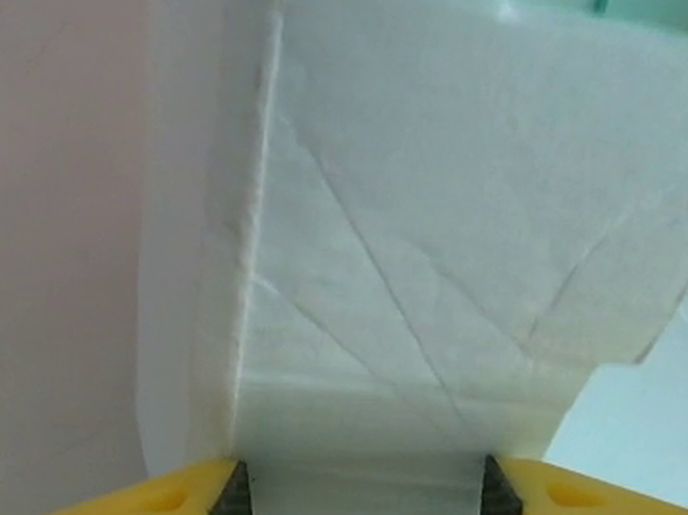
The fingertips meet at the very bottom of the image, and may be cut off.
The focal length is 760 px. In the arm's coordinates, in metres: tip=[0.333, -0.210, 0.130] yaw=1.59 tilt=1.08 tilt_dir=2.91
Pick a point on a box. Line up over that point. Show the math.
Box: pixel (471, 197)
Spot straight below the gripper: (365, 498)
Error right in the image ≈ -0.006 m, ignoring height (the point only appears right of the landing spot because of the viewpoint)
Error up in the image ≈ 0.019 m
Image right, in the arm's axes = (cos(yaw), sin(yaw)) = (cos(1.59), sin(1.59)) = (-0.019, 1.000)
Image up, in the arm's axes = (-sin(yaw), cos(yaw)) = (-1.000, -0.019)
Move = error right × image right + error up × image up = -0.006 × (-0.019, 1.000) + 0.019 × (-1.000, -0.019) = (-0.019, -0.006) m
New position = tip + move = (0.333, -0.210) + (-0.019, -0.006) = (0.314, -0.216) m
Distance to move = √((-0.019)² + (-0.006)²) = 0.01992 m
Lined up to begin with (within 0.02 m)? 0.01992 < 0.02, so yes
